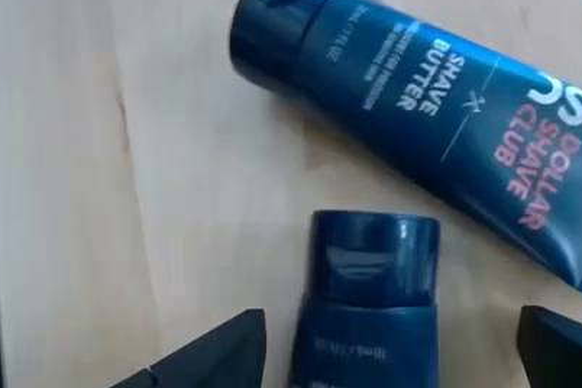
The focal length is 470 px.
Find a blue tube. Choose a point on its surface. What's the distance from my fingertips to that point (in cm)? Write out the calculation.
Where the fingertips would meet: at (402, 323), depth ~ 10.9 cm
Blue tube: at (532, 154), depth ~ 9.8 cm
Ahead = object depth - fingertip depth = 9.8 - 10.9 = -1.1 cm
Right of the fingertips ~ 2.6 cm
Down from the fingertips ~ -3.7 cm
Total distance = sqrt(ahead**2 + right**2 + down**2) = sqrt((-1.1)**2 + 2.6**2 + (-3.7)**2) = 4.7 cm
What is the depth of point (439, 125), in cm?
9.7
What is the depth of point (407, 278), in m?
0.091
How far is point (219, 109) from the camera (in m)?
0.129
